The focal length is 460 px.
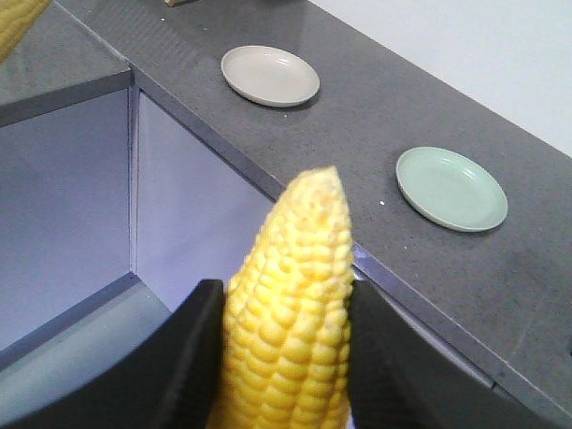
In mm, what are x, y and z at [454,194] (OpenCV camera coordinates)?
(294, -35, 807)

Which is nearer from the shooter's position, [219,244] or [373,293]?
[373,293]

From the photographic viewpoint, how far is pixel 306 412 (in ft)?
0.364

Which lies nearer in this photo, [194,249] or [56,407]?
[56,407]

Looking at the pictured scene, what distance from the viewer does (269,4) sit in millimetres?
1159

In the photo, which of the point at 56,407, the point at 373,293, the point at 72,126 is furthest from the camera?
the point at 72,126

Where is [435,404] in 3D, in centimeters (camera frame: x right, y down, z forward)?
(2.1, 2.7, 6.7)

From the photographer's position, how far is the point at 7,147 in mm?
783

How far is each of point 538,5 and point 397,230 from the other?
0.573 meters

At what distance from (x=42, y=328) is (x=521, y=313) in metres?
1.200

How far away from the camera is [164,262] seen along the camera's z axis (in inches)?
47.81

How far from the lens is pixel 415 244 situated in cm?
71.1

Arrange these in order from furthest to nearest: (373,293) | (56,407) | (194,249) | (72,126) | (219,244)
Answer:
(194,249) > (219,244) > (72,126) > (373,293) > (56,407)

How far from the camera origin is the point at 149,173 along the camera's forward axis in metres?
1.037

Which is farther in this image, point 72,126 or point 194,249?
point 194,249

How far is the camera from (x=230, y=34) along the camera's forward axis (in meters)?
1.014

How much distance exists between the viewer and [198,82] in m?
0.866

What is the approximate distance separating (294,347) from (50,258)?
3.723 ft

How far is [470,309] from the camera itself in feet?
2.136

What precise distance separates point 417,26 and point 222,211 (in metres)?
0.641

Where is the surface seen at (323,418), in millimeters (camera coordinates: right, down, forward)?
(9, 48, 112)

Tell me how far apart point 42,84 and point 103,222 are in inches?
18.17

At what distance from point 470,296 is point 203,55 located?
670mm
